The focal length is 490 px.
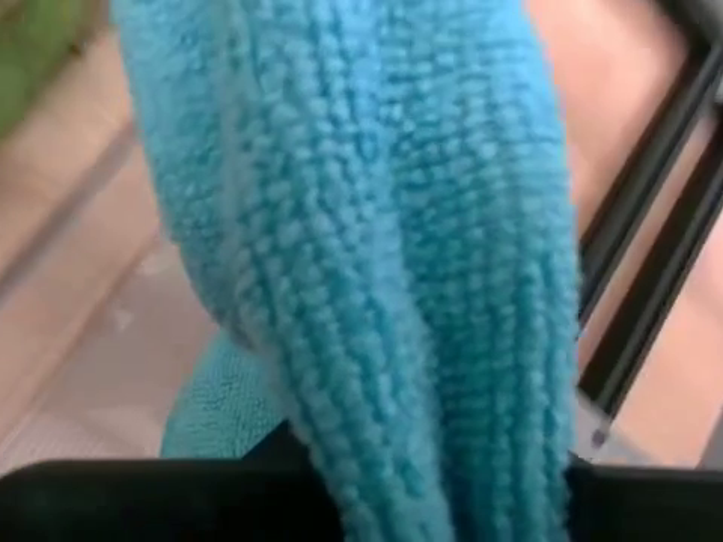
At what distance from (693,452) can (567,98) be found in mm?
260

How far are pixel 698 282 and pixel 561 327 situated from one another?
351 mm

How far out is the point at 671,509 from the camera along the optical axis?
3.6cm

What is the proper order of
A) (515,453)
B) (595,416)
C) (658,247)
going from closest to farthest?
(515,453) < (595,416) < (658,247)

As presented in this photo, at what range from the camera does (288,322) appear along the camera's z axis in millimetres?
64

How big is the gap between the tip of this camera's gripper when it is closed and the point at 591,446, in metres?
0.228

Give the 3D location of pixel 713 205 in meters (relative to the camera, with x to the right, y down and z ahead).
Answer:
(0.244, -0.046, 0.346)

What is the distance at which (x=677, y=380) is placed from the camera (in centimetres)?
33.8

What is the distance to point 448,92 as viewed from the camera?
0.069m

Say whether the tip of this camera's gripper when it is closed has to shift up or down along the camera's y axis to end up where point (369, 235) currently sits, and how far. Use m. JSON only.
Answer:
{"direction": "up", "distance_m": 0.024}

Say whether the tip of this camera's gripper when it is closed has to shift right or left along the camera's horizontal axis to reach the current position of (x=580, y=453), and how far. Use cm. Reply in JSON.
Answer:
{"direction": "right", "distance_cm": 11.7}

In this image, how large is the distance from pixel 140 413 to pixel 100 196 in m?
0.102

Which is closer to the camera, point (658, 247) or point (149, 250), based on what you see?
point (149, 250)

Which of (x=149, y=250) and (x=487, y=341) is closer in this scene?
(x=487, y=341)

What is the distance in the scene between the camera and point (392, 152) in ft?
0.228

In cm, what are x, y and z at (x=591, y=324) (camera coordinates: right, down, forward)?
(14.4, 3.4, 31.2)

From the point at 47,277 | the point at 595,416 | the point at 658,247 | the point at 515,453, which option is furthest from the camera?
the point at 658,247

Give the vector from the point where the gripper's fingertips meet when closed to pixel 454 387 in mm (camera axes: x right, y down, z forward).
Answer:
(7, -3, -41)

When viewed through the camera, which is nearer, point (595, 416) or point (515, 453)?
point (515, 453)

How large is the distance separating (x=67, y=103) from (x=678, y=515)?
0.841 feet

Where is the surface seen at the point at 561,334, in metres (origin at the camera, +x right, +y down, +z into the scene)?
(0.027, 0.009, 0.066)

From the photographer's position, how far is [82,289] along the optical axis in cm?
21.3

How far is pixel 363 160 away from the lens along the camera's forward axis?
66 mm

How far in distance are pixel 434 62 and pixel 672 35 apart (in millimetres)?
400

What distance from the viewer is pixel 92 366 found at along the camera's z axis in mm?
214

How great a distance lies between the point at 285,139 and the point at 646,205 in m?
0.326

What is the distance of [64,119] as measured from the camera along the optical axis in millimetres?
214
